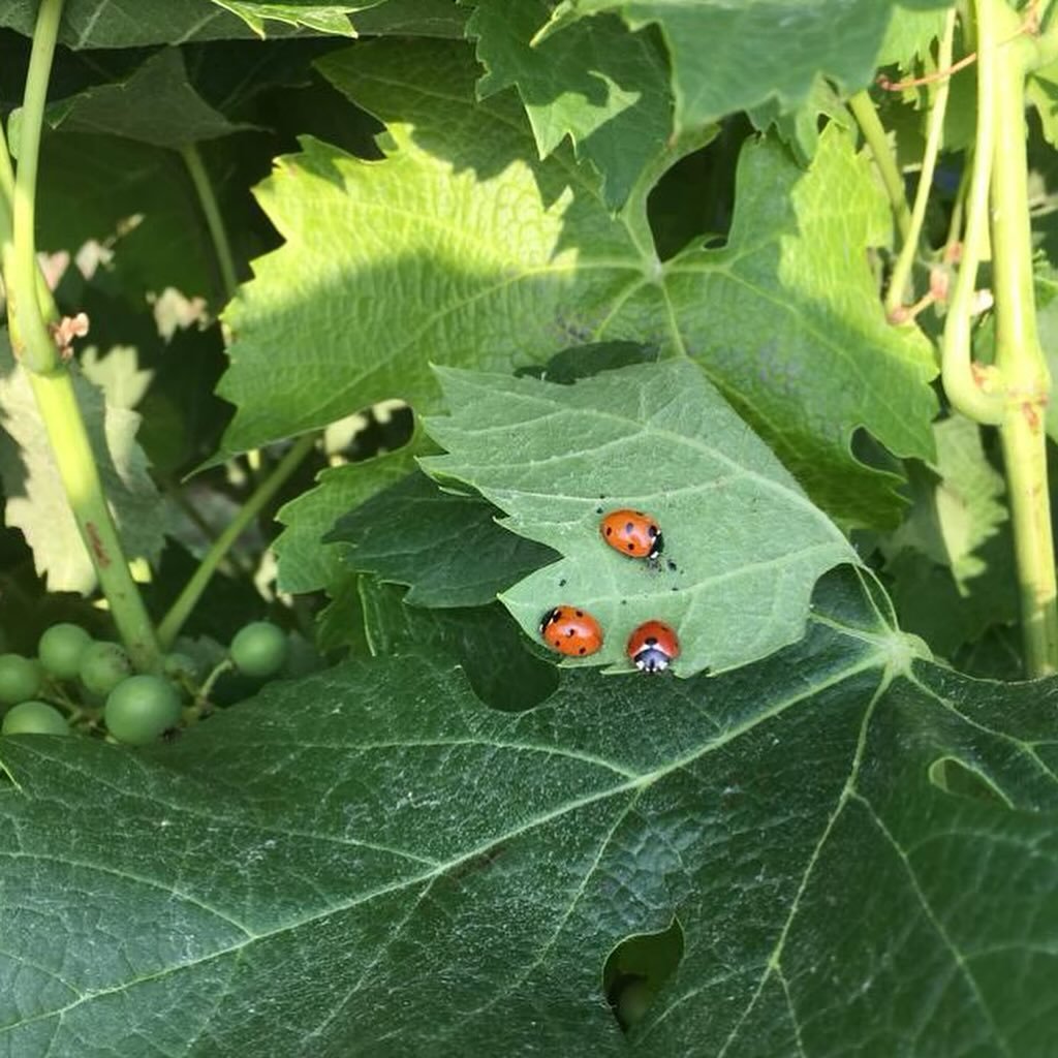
Give me the range from the camera to the leaf stem at (924, 175). (Unit: inches)

Around 11.9 inches.

Range to the small leaf at (660, 475), in inches?

Around 10.8 inches.

I'm wondering how far the small leaf at (660, 475) is from the unripe green grape at (141, 709). (Unit: inches)

Around 2.9 inches.

Could a parallel gripper set to 3 inches close around the small leaf at (660, 475)? (yes/no)

Yes.

